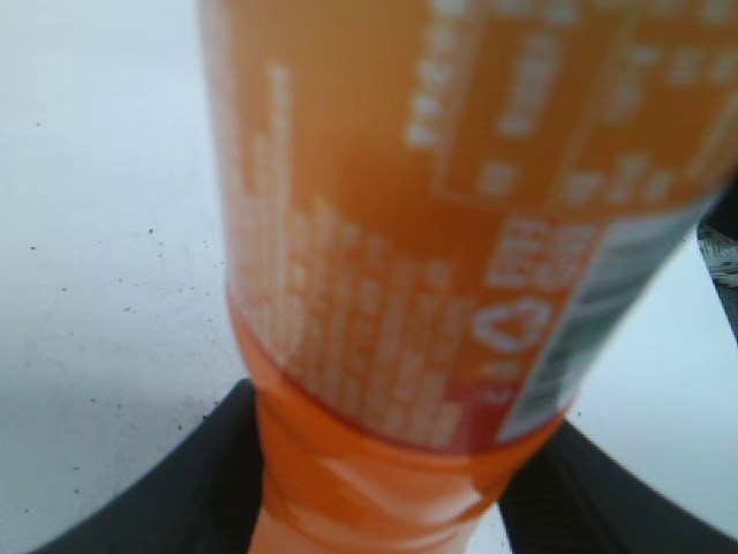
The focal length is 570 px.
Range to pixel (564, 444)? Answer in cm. 9.1
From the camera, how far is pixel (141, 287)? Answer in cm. 18.4
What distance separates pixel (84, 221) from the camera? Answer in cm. 20.1
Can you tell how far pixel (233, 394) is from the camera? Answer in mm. 111
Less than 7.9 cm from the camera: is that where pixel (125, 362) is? No
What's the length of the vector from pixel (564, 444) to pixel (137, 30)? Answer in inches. 11.6
